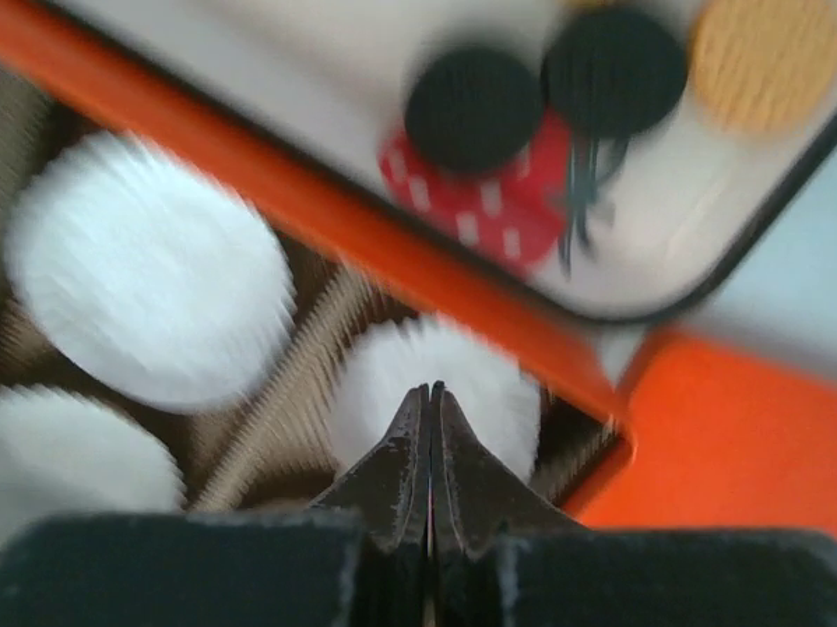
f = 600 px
From the camera's view, the space between the golden cookie near (766, 42) and the black cookie near (474, 104) lies on which side of the golden cookie near (766, 42), left or right?

left

To have a horizontal scan of the image reach the black cookie near (474, 104) only after the golden cookie near (766, 42), should it begin at the left or right edge?

right

